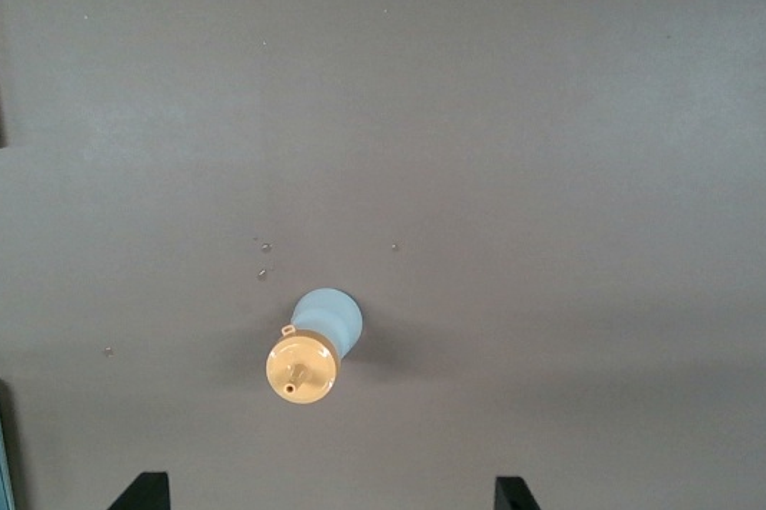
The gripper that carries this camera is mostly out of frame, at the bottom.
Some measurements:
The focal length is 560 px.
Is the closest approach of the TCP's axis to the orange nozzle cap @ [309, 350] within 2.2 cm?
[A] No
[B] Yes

A

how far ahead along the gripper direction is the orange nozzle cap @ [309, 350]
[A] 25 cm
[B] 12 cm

A

